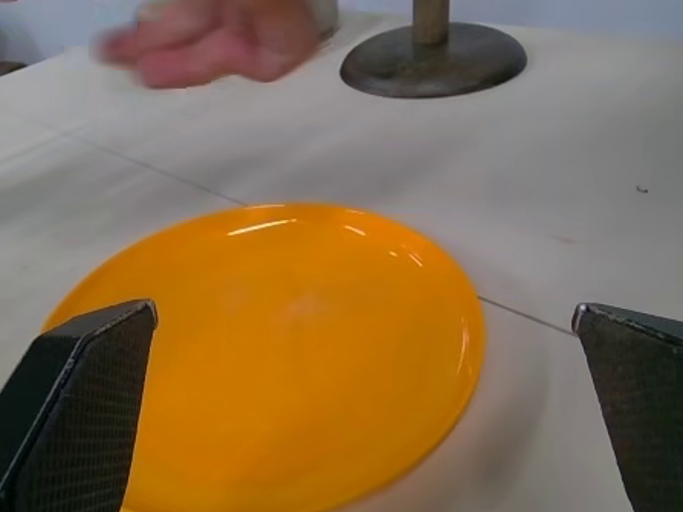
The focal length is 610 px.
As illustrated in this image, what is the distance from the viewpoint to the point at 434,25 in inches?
21.52

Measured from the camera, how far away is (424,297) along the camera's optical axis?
0.29 metres

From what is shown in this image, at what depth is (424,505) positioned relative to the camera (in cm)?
20.4

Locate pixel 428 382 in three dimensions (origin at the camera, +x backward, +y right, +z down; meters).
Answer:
(-0.244, 0.034, 0.051)

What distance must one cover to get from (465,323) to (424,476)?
7.6cm

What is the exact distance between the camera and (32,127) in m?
0.56

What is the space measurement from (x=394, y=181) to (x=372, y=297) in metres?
0.13

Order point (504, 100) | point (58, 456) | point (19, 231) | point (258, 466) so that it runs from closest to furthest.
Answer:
point (58, 456) < point (258, 466) < point (19, 231) < point (504, 100)

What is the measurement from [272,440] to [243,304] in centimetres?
9.0

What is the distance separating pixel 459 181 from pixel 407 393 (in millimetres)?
191

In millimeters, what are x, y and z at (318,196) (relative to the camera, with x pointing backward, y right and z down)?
(-393, -16, -38)

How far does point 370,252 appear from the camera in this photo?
317 mm

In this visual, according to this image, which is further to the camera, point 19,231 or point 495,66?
point 495,66

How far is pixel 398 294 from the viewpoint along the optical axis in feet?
0.96

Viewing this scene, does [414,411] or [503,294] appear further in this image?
[503,294]

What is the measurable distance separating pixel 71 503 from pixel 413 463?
0.540ft

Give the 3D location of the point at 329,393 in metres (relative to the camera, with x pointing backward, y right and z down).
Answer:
(-0.246, -0.005, 0.057)

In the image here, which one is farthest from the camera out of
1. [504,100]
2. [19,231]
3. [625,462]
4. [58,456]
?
[504,100]

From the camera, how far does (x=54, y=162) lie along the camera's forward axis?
482mm

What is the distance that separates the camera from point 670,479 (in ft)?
0.27

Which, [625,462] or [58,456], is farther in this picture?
[625,462]

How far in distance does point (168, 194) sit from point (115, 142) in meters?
0.13

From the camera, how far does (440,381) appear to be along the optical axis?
0.24 meters
